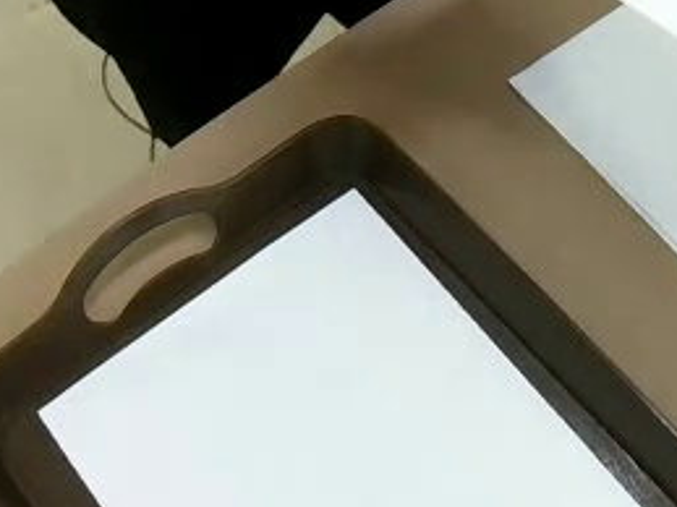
[request] Checking: how far is the spot at (x=487, y=246) from the spot at (x=665, y=265)? I need it in millimeters.
[reply] 109 mm
[request] From where this photo was taken, how far away is the spot at (x=9, y=131)? I need it in millimeters.
[reply] 1592 mm
[request] Estimate depth: the spot at (x=513, y=385). I need it in millimeters.
[reply] 478 mm
